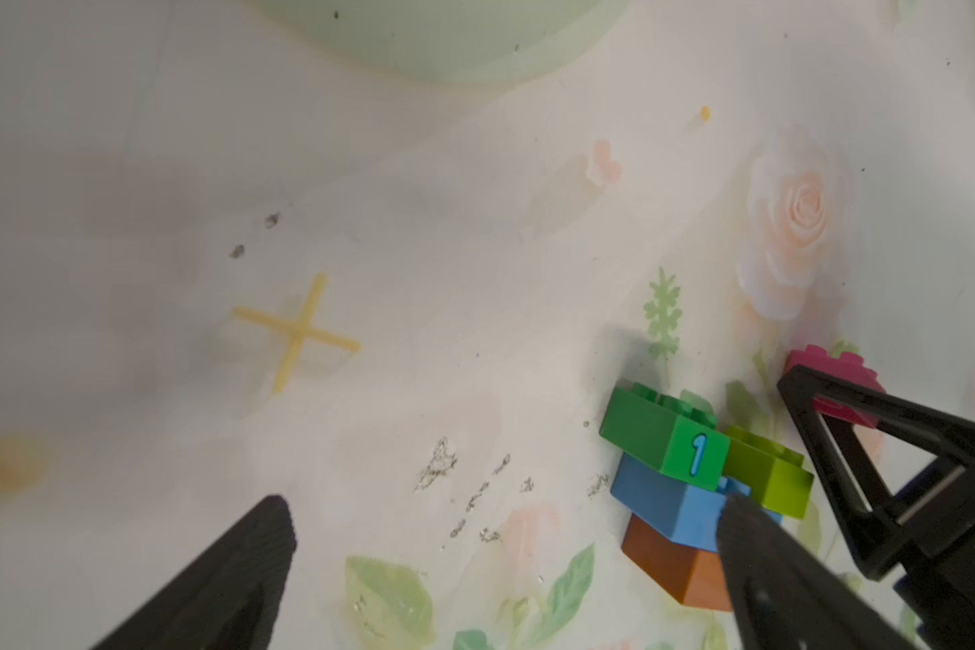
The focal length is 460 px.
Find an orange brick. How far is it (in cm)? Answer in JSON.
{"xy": [668, 564], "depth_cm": 17.3}
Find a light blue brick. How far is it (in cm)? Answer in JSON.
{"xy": [668, 504], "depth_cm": 16.5}
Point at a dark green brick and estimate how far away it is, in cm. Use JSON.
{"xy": [646, 434], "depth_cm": 16.4}
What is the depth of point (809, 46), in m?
0.233
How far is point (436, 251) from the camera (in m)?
0.145
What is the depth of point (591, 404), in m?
0.179
